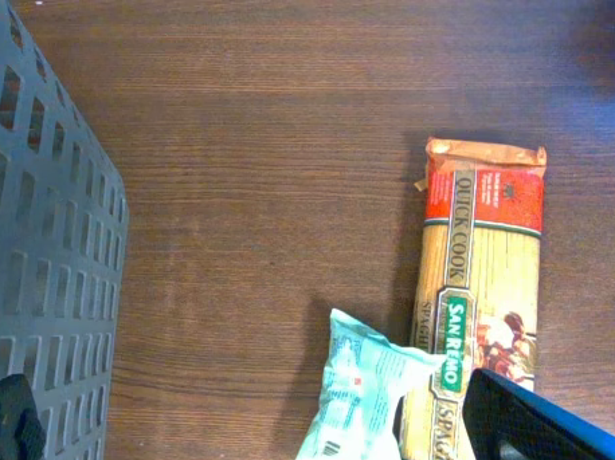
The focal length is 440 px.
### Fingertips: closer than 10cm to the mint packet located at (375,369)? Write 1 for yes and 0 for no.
0

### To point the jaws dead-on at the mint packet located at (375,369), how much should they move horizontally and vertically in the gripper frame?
right by 8.7cm, down by 14.5cm

